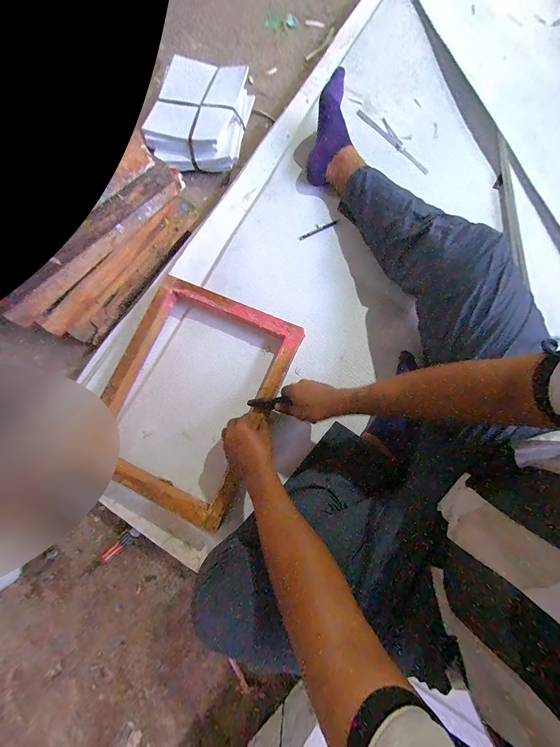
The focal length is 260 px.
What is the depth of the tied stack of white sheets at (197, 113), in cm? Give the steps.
Edges: (181, 55), (181, 172)
Real size ≈ 34.3 cm
Apparent size = 172 - 55 = 117 px
Distance = focal length · real size / apparent size = 260 · 34.3 / 117 = 76.2 cm
